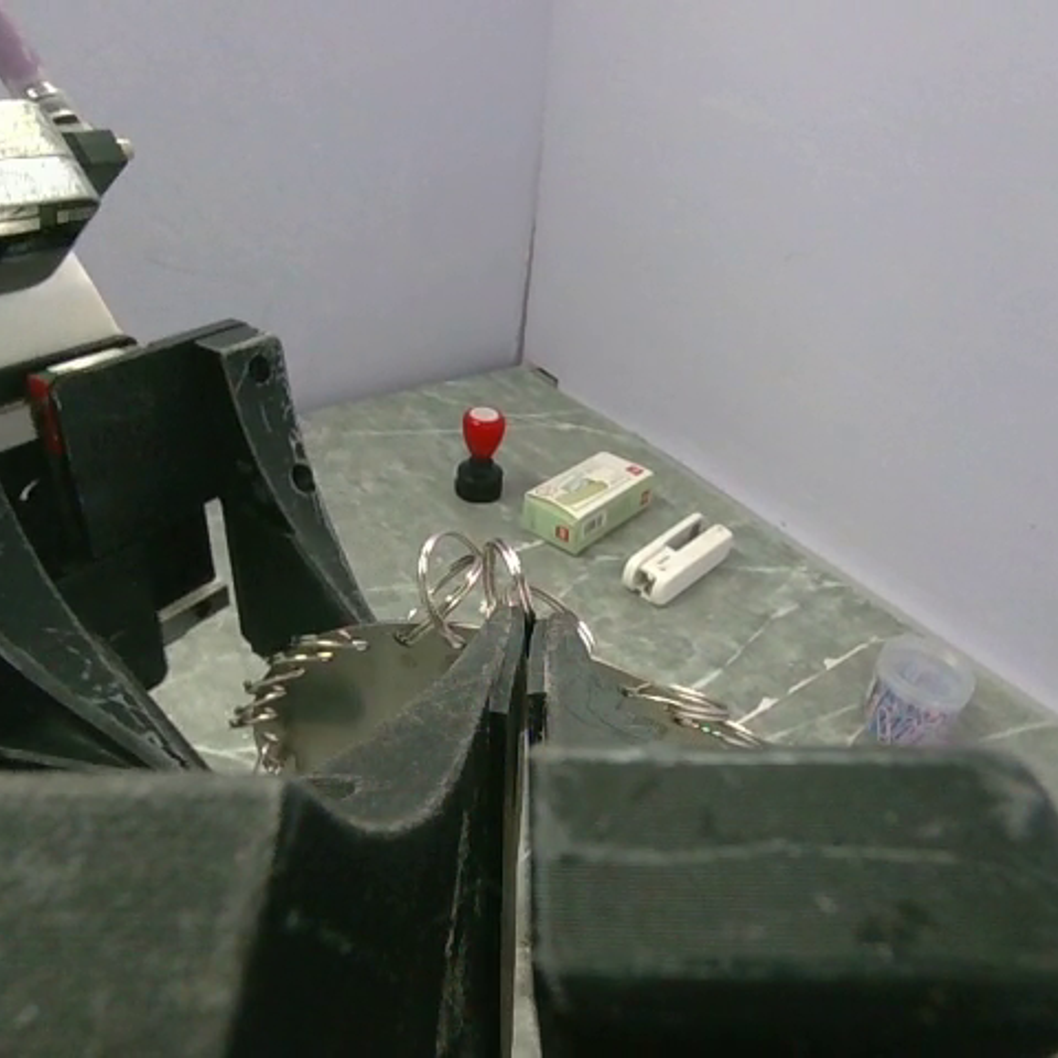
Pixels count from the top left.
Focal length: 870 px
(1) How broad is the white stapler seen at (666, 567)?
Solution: 4.2 centimetres
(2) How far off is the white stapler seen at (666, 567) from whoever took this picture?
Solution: 65.0 centimetres
